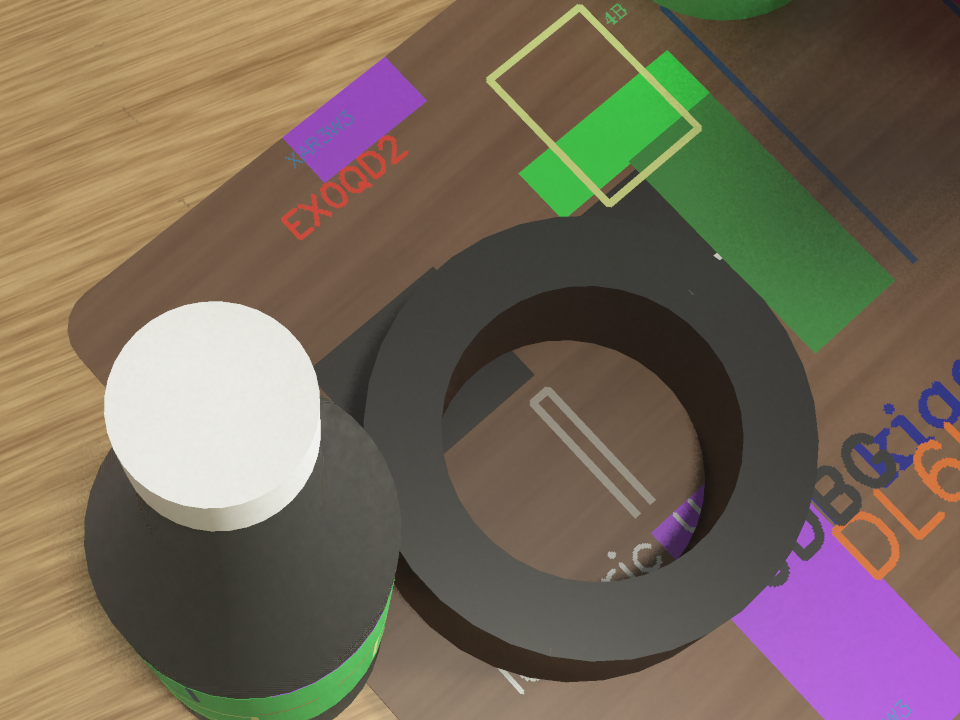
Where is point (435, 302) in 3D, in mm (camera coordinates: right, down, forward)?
(-11, -15, 447)

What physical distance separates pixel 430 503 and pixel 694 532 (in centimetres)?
8.7

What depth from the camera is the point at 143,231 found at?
499 millimetres

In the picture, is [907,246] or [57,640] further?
[907,246]

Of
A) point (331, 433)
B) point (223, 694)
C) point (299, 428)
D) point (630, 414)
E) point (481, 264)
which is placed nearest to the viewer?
point (299, 428)

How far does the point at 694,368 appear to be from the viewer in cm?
47.0

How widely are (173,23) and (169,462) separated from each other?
298 mm

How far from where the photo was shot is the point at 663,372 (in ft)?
1.61

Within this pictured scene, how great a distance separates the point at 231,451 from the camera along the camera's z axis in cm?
24.6

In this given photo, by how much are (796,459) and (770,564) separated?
0.03 m

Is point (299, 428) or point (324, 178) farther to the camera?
point (324, 178)

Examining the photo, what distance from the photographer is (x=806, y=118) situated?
1.717ft

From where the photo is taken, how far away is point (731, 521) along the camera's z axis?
17.24 inches

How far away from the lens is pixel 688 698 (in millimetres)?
473

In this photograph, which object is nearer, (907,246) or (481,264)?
(481,264)

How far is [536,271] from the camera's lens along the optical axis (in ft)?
1.48

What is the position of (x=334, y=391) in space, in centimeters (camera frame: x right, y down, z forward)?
(-4.0, 0.9, 48.9)

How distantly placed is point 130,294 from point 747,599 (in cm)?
18.9

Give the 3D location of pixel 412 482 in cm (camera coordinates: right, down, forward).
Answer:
(-1.7, 3.0, 43.4)

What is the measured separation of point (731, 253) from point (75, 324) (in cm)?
18.6

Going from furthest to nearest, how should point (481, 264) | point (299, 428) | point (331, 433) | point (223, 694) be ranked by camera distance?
point (481, 264) > point (223, 694) > point (331, 433) > point (299, 428)

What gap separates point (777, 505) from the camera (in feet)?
1.44
